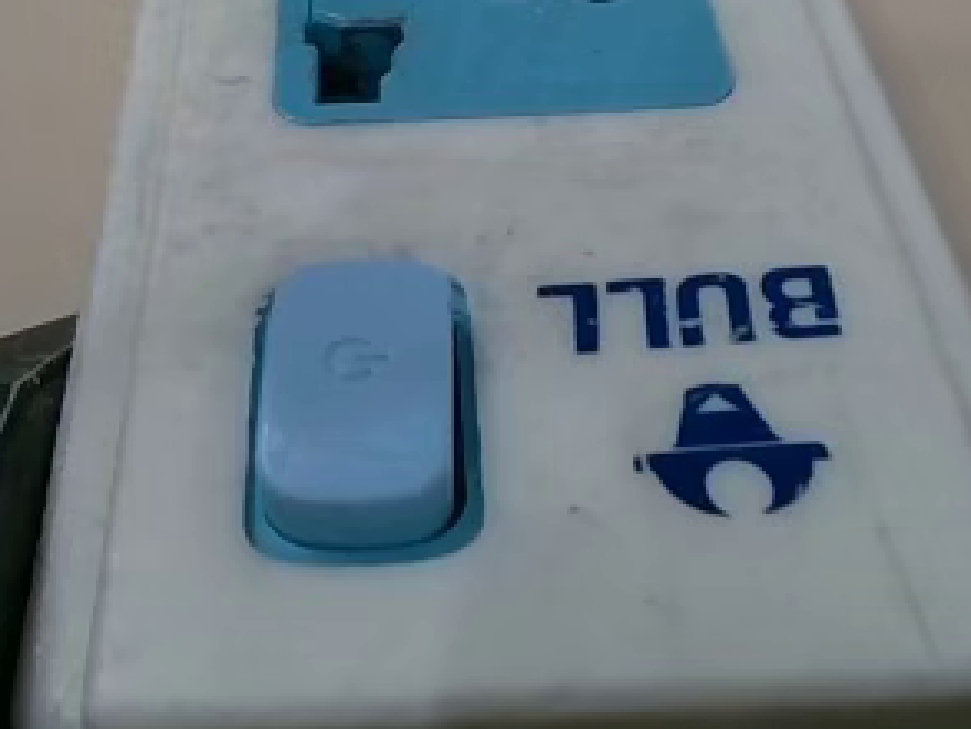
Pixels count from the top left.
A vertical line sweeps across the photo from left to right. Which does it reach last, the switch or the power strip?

the power strip

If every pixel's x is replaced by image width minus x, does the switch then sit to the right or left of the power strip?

right

